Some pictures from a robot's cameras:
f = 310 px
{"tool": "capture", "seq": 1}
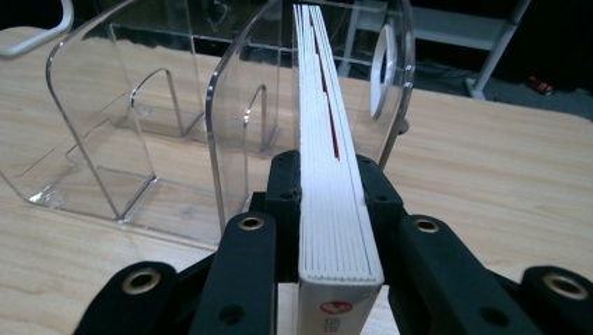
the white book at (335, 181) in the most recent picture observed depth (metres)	0.087
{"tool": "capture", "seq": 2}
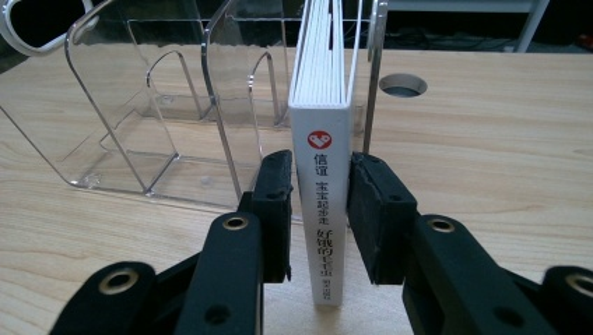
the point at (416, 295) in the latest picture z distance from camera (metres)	0.071
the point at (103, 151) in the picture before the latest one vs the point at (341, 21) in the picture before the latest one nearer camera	point at (103, 151) in the picture before the latest one
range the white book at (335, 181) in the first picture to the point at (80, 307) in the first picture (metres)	0.185
